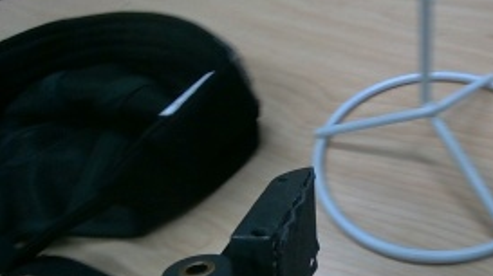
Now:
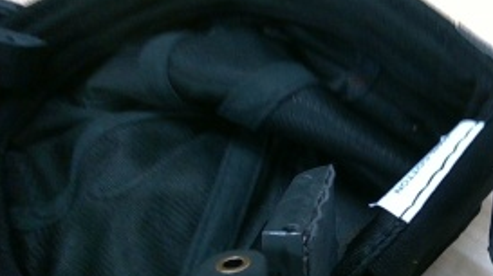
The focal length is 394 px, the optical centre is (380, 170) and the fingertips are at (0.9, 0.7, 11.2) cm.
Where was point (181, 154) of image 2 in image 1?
[68, 139]
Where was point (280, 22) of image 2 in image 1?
[139, 61]
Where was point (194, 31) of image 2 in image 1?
[80, 69]
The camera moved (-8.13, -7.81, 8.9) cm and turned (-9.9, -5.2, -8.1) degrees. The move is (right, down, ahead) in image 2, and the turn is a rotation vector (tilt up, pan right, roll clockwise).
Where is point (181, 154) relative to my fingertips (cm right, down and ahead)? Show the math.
Same point in image 1: (68, 139)
Lens distortion: small
Corrected for the turn = (68, 139) rotated by (9.9, 5.2, 8.1) degrees = (124, 33)
Disparity in y = 33 - 154 = -121 px
Pixels from centre = 33 - 170 = -137 px
Depth = (focal length * move down - pixels from centre * move ahead) / disparity = (394 * (-7.81) - (-137) * 8.9) / (-121) = (-3077.14 - (-1219.3)) / (-121) = -1857.84 / (-121) = 15.4 cm
Right of the camera = (x - centre x) * depth / focal length = (181 - 380) * 15.4 / 394 = -7.8 cm
Down from the camera = (y - centre y) * depth / focal length = (154 - 170) * 15.4 / 394 = -0.6 cm
Offset = (right, down, depth) - fingertips = (-7.8, -0.6, 15.4) - (0.9, 0.7, 11.2) = (-8.7, -1.3, 4.2) cm
Between the fingers? no
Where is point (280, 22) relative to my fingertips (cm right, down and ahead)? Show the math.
Same point in image 1: (139, 61)
Lens distortion: small
Corrected for the turn = (139, 61) rotated by (9.9, 5.2, 8.1) degrees = (193, -41)
Disparity in x = 193 - 280 = -87 px
Pixels from centre = 193 - 380 = -187 px
Depth = (focal length * move right - pixels from centre * move ahead) / disparity = (394 * (-8.13) - (-187) * 8.9) / (-87) = (-3203.22 - (-1664.3)) / (-87) = -1538.92 / (-87) = 17.7 cm
Right of the camera = (x - centre x) * depth / focal length = (280 - 380) * 17.7 / 394 = -4.5 cm
Down from the camera = (y - centre y) * depth / focal length = (22 - 170) * 17.7 / 394 = -6.6 cm
Offset = (right, down, depth) - fingertips = (-4.5, -6.6, 17.7) - (0.9, 0.7, 11.2) = (-5.4, -7.3, 6.5) cm
Between the fingers? no
